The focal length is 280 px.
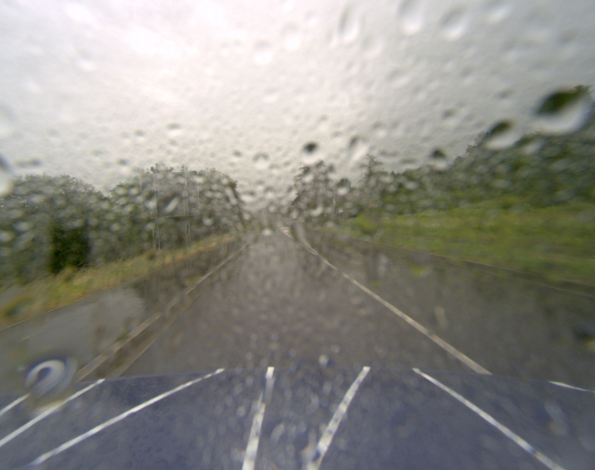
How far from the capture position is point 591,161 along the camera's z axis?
141 feet

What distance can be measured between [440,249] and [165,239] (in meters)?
35.5

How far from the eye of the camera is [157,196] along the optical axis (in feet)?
54.8

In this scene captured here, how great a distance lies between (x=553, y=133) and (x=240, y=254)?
5354cm

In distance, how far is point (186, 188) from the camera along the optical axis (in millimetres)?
16633

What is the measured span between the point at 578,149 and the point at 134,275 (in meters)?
57.8

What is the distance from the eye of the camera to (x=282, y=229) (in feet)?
152

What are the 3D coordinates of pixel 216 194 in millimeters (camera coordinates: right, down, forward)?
(-16987, -8329, 56302)

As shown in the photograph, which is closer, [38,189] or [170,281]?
[170,281]

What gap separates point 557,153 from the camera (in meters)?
45.7

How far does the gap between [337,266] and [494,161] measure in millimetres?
92210

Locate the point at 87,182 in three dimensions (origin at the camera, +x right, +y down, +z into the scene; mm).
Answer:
(-22819, -5657, 28216)

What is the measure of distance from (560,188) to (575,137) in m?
8.38

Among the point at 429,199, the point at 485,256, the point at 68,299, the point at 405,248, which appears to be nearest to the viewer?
the point at 68,299

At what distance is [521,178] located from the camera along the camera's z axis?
56272 mm

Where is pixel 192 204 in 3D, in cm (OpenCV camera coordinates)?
(-658, -191, 1687)

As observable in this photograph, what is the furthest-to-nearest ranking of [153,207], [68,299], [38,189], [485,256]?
1. [38,189]
2. [153,207]
3. [485,256]
4. [68,299]

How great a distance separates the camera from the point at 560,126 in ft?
152

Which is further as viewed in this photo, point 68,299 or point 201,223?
point 201,223

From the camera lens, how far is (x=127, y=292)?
6.36 metres

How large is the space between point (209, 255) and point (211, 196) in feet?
139

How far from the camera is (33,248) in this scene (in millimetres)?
21672
